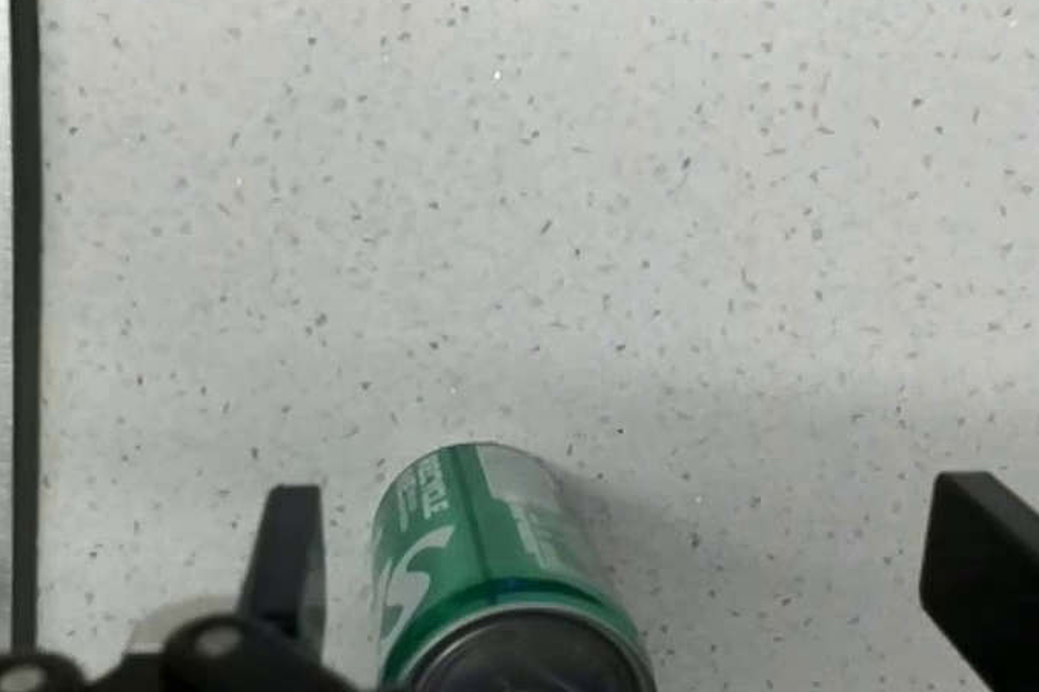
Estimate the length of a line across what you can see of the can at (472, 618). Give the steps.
Actual size ~ 4.7 cm
Opposite edges: (378, 637), (612, 591)
Apparent size = sqrt((612 - 378)**2 + (637 - 591)**2) = 238 px
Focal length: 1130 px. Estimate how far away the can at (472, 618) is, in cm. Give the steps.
Depth = focal length * actual size / apparent size = 1130 * 4.7 / 238 = 22.3 cm
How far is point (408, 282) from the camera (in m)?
0.302
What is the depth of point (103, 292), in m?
0.298
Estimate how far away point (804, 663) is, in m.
0.338
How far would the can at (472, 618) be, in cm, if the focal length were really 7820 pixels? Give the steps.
Depth = focal length * actual size / apparent size = 7820 * 4.7 / 238 = 154.4 cm
